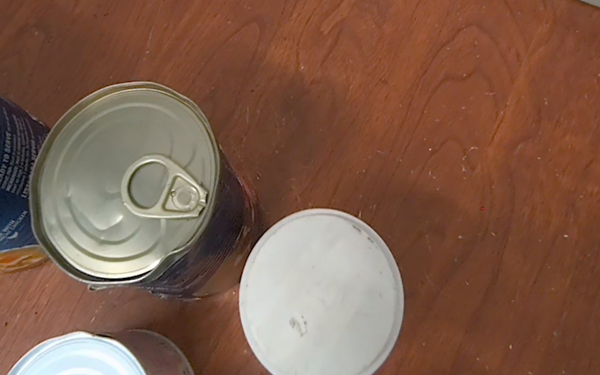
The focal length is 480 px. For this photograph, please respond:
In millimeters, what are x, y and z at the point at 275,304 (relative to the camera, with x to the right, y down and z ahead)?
(-11, 43, 199)

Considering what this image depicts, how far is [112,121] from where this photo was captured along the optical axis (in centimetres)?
18.9

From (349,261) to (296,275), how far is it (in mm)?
22

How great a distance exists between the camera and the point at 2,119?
21.6 cm

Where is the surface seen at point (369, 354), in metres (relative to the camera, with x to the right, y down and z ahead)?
(0.026, 0.058, 0.192)

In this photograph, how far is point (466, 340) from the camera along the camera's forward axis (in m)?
0.260

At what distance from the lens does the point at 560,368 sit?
0.253 meters

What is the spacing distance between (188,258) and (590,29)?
10.78 inches

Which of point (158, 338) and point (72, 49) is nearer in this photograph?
point (158, 338)

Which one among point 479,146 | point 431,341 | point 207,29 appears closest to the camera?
point 431,341

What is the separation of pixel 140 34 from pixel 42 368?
201mm

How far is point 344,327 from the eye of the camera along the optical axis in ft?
0.637

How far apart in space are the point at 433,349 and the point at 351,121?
0.126 metres

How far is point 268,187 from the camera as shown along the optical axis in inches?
11.34

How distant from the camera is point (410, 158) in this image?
28.5 cm

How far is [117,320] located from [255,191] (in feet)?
0.332

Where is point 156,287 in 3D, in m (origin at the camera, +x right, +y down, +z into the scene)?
(-0.056, 0.035, 0.190)

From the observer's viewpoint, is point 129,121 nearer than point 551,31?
Yes

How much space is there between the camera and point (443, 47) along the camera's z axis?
0.299 metres

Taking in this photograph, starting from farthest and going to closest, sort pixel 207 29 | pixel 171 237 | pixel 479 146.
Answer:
pixel 207 29, pixel 479 146, pixel 171 237

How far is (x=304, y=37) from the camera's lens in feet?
1.015

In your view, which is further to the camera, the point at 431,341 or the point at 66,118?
the point at 431,341

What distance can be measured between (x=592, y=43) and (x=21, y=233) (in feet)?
1.101
